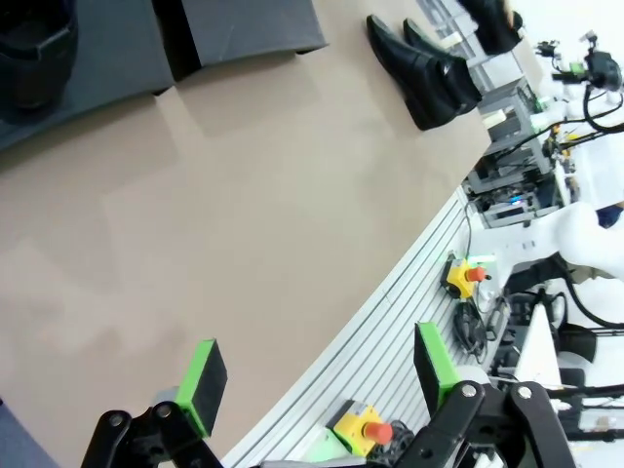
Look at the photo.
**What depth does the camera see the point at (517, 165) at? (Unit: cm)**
238.8

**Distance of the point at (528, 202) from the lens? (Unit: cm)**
242.1

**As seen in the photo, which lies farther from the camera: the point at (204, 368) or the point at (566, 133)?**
point at (566, 133)

